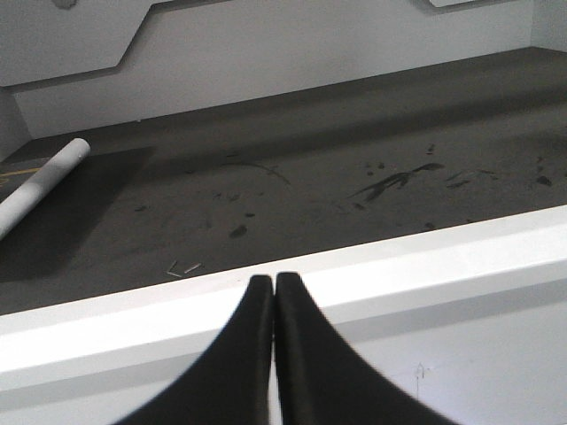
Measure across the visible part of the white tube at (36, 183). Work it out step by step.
True size ≈ 3.2 cm
Opposite edges: (30, 177), (46, 193)
Apparent size = √((46 − 30)² + (193 − 177)²) = 23 px
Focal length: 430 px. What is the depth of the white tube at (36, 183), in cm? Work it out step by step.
Depth = focal length × true size / apparent size = 430 × 3.2 / 23 = 59.8 cm
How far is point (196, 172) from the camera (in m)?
0.670
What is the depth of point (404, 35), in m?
1.031
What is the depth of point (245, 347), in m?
0.080
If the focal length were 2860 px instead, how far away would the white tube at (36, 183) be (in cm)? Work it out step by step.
Depth = focal length × true size / apparent size = 2860 × 3.2 / 23 = 397.9 cm
